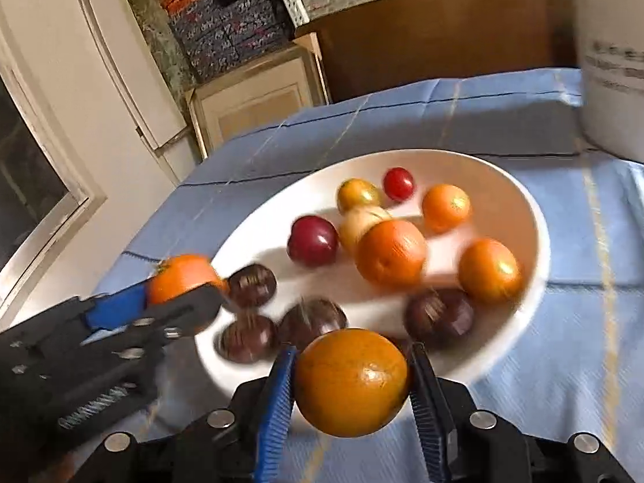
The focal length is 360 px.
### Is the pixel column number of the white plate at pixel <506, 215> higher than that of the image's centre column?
Yes.

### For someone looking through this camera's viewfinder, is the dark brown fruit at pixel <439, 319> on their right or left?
Right.

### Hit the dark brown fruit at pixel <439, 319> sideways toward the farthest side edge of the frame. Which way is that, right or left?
Left.

